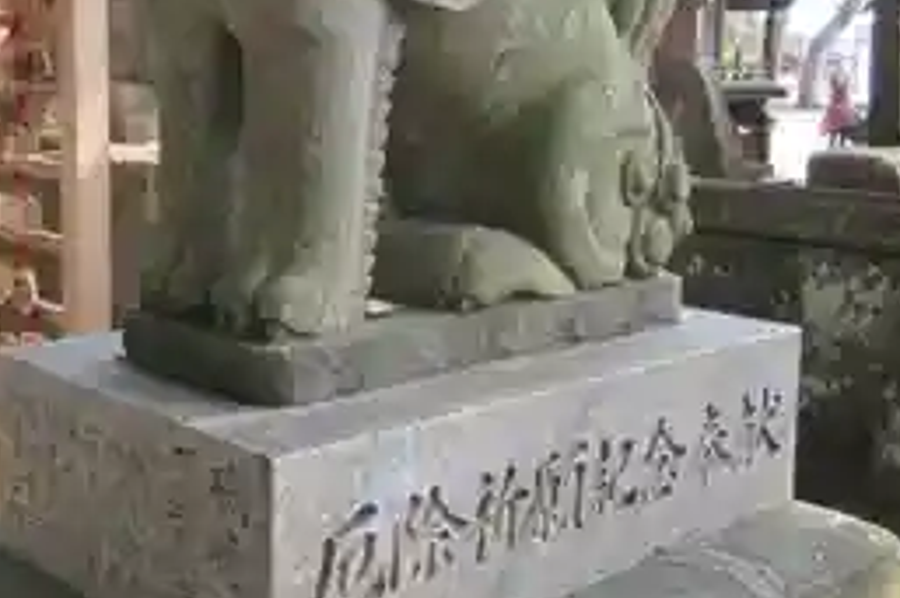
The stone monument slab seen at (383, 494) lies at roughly 184.2 cm from the camera.
